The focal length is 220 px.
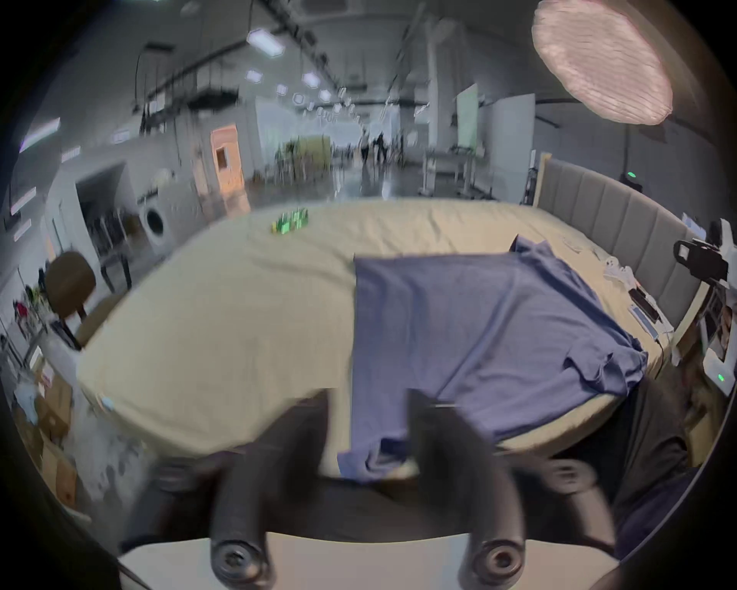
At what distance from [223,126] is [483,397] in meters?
8.26

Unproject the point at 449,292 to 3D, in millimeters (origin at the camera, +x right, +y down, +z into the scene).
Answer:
(157, -8, 409)

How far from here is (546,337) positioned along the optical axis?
1.000 ft

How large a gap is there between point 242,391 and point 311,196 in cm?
382.6

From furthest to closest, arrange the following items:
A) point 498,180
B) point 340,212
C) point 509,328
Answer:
point 498,180 → point 340,212 → point 509,328

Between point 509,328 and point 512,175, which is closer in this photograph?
point 509,328

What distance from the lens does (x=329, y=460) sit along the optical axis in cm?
19.2

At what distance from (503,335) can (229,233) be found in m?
0.99

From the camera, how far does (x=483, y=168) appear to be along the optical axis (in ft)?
10.63

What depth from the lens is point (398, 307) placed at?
14.80 inches

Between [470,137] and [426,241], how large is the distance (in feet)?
13.18

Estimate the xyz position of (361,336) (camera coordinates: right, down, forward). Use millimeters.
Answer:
(-12, 62, 329)

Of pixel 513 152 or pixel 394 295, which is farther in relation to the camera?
pixel 513 152

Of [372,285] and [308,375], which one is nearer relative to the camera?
[308,375]

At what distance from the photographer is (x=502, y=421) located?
0.673ft

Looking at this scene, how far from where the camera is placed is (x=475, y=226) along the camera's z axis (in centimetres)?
71.2

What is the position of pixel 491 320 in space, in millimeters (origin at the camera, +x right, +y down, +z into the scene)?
(216, 42, 345)

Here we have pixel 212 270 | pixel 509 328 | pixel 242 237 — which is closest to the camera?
pixel 509 328

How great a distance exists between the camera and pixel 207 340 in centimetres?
32.4

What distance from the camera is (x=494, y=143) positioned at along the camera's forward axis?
2654mm

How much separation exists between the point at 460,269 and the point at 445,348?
0.24 metres

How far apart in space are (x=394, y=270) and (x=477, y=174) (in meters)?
4.36

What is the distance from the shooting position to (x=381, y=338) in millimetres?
324
